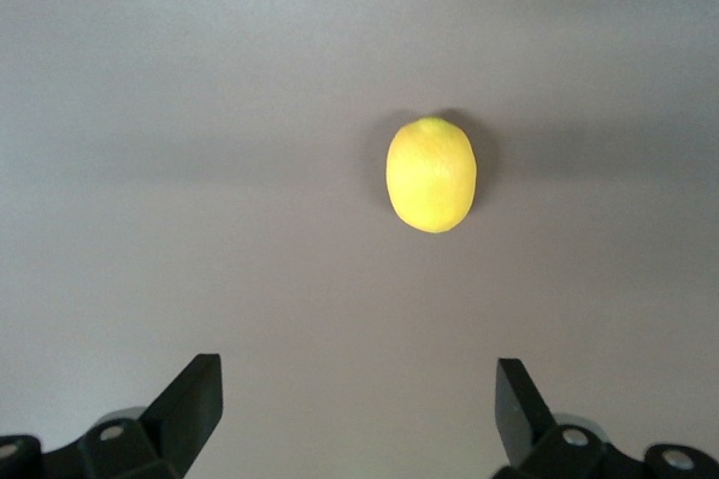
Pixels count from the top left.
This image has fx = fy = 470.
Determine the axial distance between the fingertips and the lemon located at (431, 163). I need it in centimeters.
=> I'd say 13.9 cm.
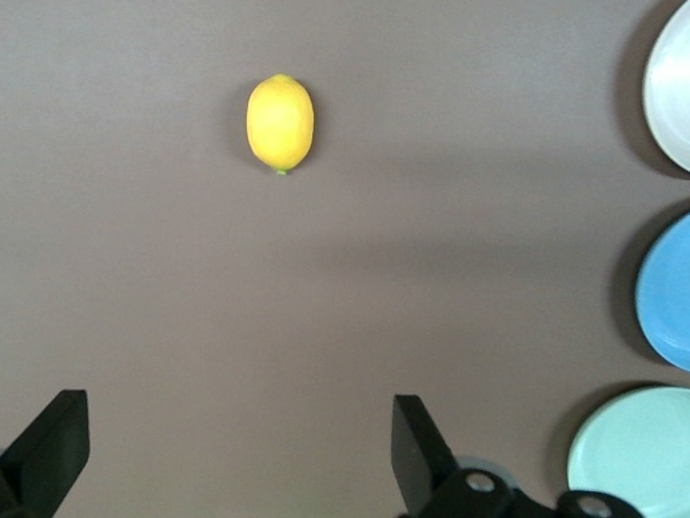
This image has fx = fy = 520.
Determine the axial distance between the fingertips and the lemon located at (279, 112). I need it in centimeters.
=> I'd say 30.0 cm.
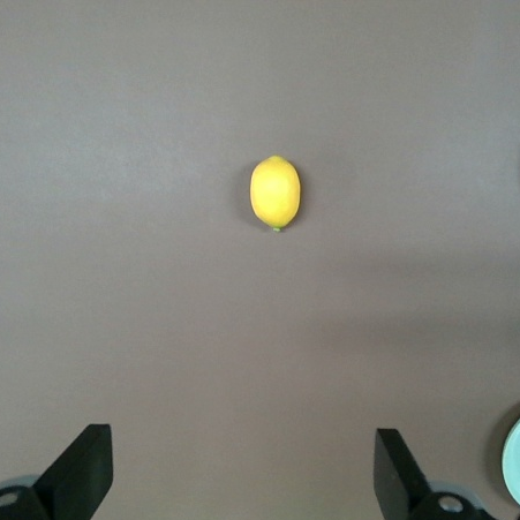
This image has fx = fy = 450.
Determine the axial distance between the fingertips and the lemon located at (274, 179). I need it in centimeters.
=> I'd say 38.2 cm.
